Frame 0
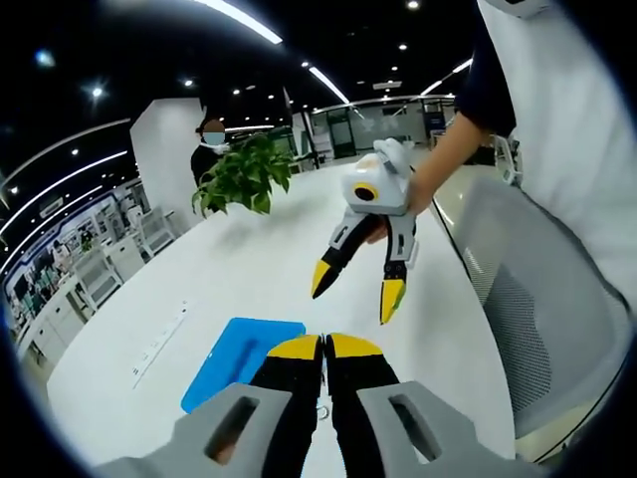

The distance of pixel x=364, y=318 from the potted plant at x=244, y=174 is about 55.5 cm.
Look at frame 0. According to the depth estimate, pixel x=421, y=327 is 25.7 cm from the camera.
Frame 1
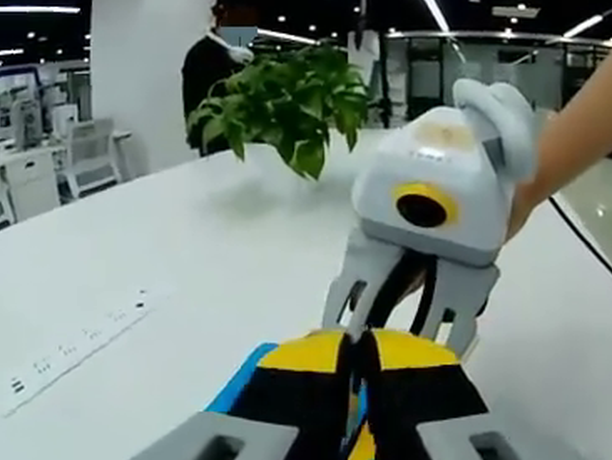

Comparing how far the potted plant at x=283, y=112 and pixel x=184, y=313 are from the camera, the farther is the potted plant at x=283, y=112.
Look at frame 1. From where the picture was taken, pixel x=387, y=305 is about 18.4 cm away.
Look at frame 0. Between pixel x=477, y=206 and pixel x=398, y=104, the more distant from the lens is pixel x=398, y=104.
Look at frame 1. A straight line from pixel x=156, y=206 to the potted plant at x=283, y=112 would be 37.3 cm long.
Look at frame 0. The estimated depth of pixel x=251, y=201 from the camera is 67.3 cm.
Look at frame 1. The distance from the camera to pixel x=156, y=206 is 77.6 cm.
